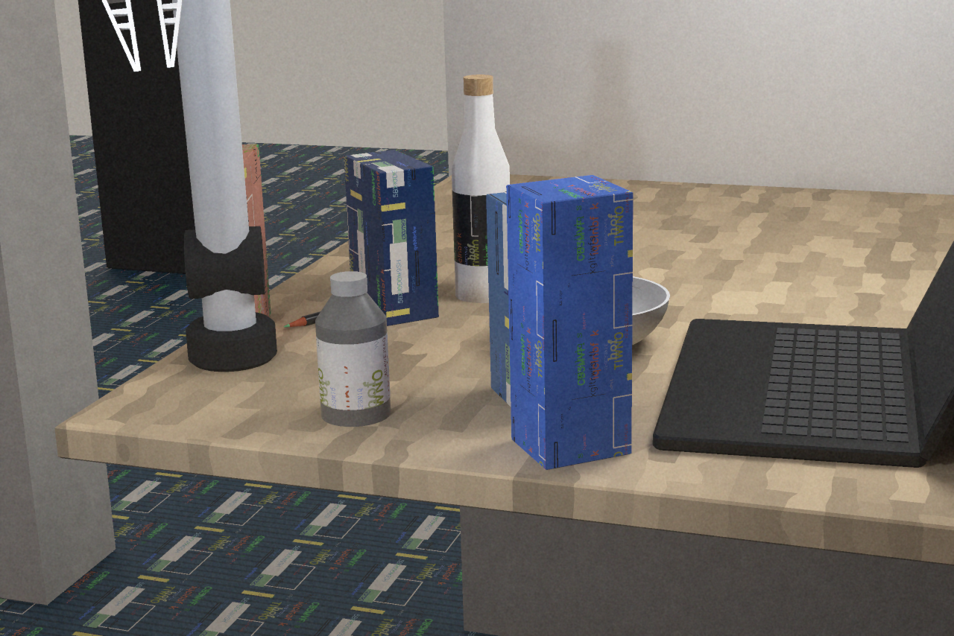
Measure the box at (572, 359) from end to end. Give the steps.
Actual size ≈ 22.0 cm
Opposite edges: (569, 178), (575, 464)
Size in pixels = √((575 − 569)² + (464 − 178)²) = 286 px
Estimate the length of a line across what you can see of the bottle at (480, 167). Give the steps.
Actual size ≈ 23.5 cm
Opposite edges: (480, 74), (480, 302)
Size in pixels = 302 − 74 = 228 px
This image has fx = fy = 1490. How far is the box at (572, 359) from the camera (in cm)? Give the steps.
Distance from the camera = focal length × actual size ÷ size in pixels = 1490 × 22.0 ÷ 286 = 114.6 cm
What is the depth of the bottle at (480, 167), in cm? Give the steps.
Distance from the camera = focal length × actual size ÷ size in pixels = 1490 × 23.5 ÷ 228 = 153.6 cm
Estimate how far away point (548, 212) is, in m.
1.074
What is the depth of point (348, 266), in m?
1.696
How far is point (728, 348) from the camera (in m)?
1.357
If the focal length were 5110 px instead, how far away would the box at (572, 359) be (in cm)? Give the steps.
Distance from the camera = focal length × actual size ÷ size in pixels = 5110 × 22.0 ÷ 286 = 393.1 cm
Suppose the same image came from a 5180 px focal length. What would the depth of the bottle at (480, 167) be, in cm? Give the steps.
Distance from the camera = focal length × actual size ÷ size in pixels = 5180 × 23.5 ÷ 228 = 533.9 cm
